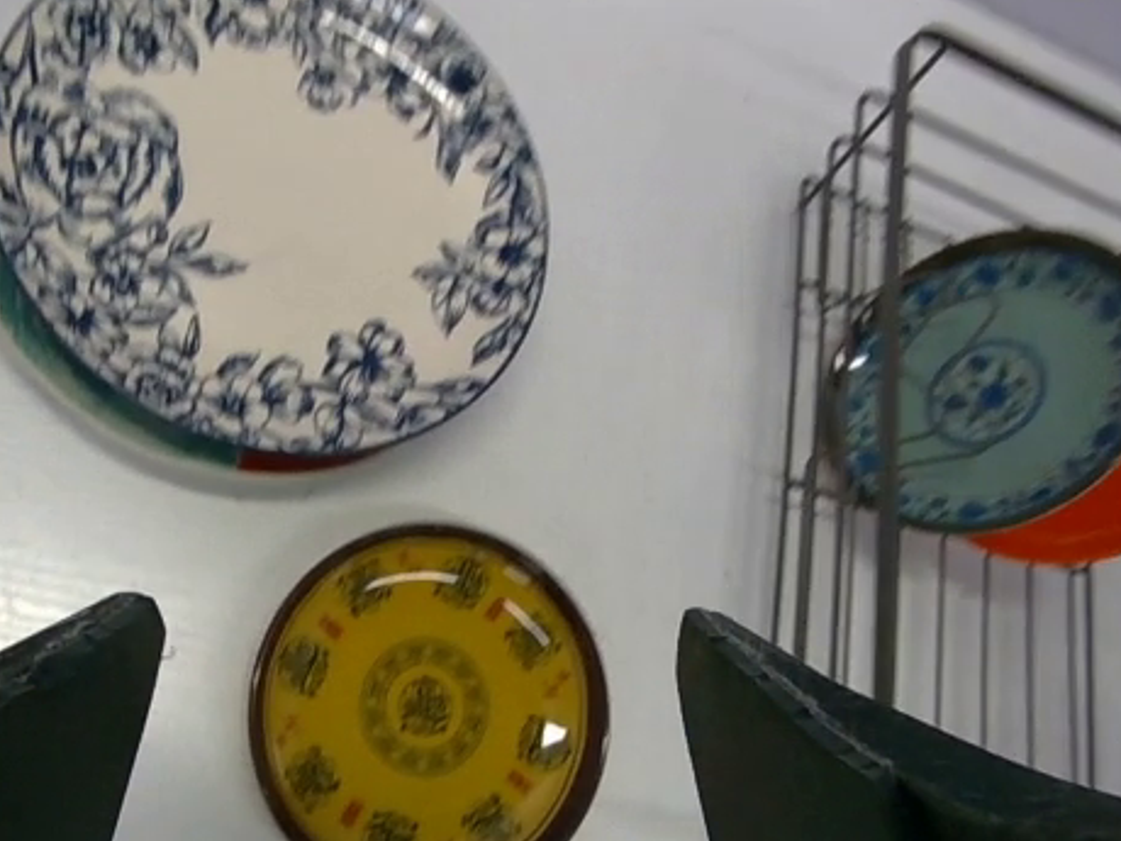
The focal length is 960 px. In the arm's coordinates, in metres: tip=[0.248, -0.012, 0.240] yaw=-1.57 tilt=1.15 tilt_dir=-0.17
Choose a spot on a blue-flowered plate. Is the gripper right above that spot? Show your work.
Blue-flowered plate: at (264, 181)
Where the gripper would land: (213, 696)
Gap right in the image ~ 0.001 m
Gap up in the image ~ 0.197 m
Image right, in the arm's axes = (cos(yaw), sin(yaw)) = (cos(-1.57), sin(-1.57)) = (0.001, -1.000)
Image up, in the arm's axes = (-sin(yaw), cos(yaw)) = (1.000, 0.001)
Move = gap right * image right + gap up * image up = 0.001 * (0.001, -1.000) + 0.197 * (1.000, 0.001) = (0.197, -0.001) m
Goal = tip + move = (0.248, -0.012) + (0.197, -0.001) = (0.445, -0.013) m
Length of the move = sqrt(0.197**2 + (-0.001)**2) = 0.197 m
Lined up (within 0.02 m)? 0.197 >= 0.02, so no
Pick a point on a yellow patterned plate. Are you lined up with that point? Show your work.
Yellow patterned plate: at (427, 693)
Where the gripper would land: (213, 696)
Gap right in the image ~ 0.084 m
Gap up in the image ~ 0.004 m
Image right, in the arm's axes = (cos(yaw), sin(yaw)) = (cos(-1.57), sin(-1.57)) = (0.001, -1.000)
Image up, in the arm's axes = (-sin(yaw), cos(yaw)) = (1.000, 0.001)
Move = gap right * image right + gap up * image up = 0.084 * (0.001, -1.000) + 0.004 * (1.000, 0.001) = (0.004, -0.084) m
Goal = tip + move = (0.248, -0.012) + (0.004, -0.084) = (0.252, -0.096) m
Length of the move = sqrt(0.004**2 + (-0.084)**2) = 0.084 m
Lined up (within 0.02 m)? 0.084 >= 0.02, so no
